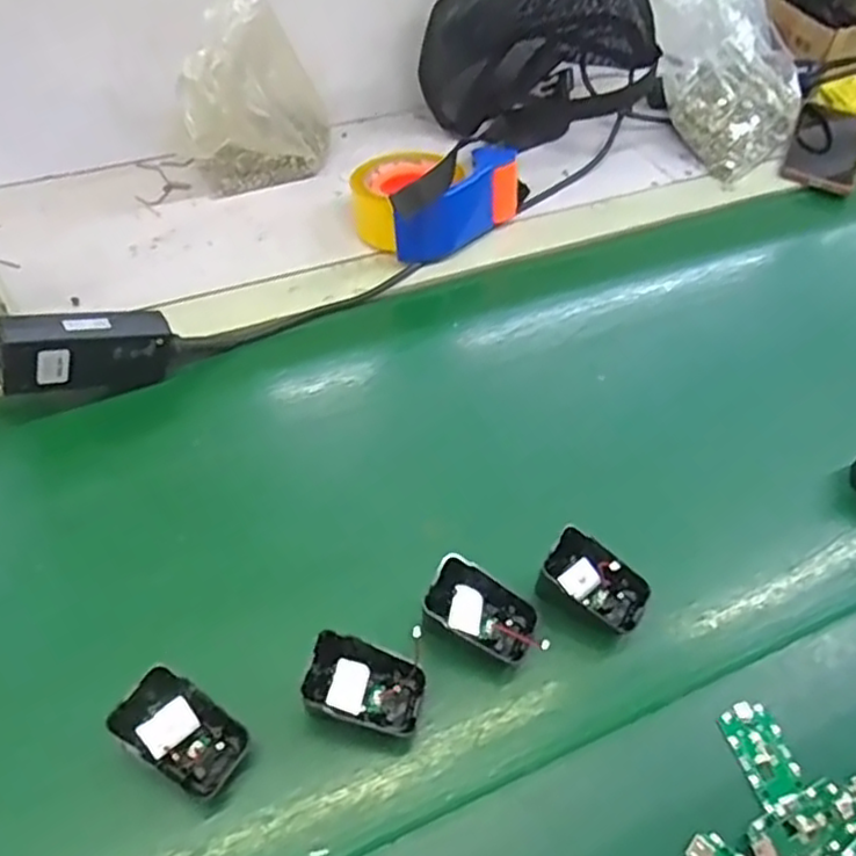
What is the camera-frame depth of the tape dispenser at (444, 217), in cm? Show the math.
Edge pixels: (352, 211), (527, 191)
Actual span parallel to the image plane ≈ 16.5 cm
Apparent span = √((527 − 352)² + (211 − 191)²) = 176 px
Focal length ≈ 760 px
Distance from the camera = focal length × actual span ÷ apparent span = 760 × 16.5 ÷ 176 = 71.2 cm
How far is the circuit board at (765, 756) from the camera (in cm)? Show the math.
Edge pixels: (736, 703), (787, 797)
Actual span parallel to the image plane ≈ 6.1 cm
Apparent span = √((787 − 736)² + (797 − 703)²) = 107 px
Distance from the camera = focal length × actual span ÷ apparent span = 760 × 6.1 ÷ 107 = 43.3 cm
